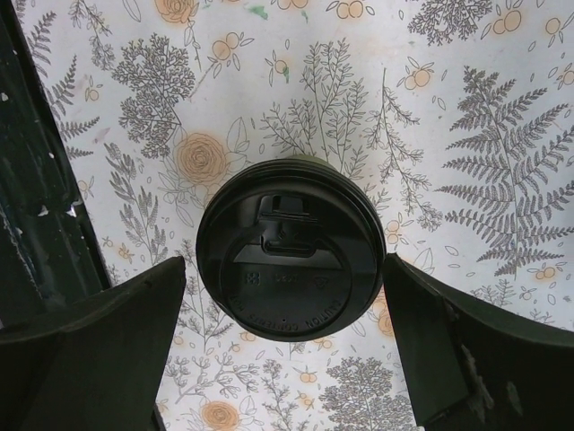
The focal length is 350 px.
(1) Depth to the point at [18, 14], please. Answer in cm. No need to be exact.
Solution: Close to 24 cm.
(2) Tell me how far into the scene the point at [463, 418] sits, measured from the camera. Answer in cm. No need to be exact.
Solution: Looks like 8 cm.
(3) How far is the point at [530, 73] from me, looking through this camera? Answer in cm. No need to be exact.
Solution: Roughly 22 cm.
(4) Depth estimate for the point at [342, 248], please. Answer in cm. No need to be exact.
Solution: The depth is 15 cm.
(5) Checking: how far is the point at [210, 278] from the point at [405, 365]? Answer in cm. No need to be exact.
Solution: Roughly 9 cm.
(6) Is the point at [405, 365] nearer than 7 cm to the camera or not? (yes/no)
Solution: No.
